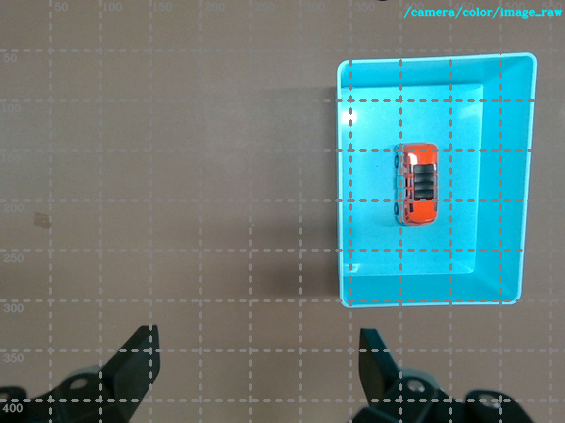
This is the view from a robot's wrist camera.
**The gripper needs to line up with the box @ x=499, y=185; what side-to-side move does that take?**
That's 31.3 cm to the right.

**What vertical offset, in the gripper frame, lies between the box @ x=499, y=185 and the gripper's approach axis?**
Nudge it 6.2 cm up.

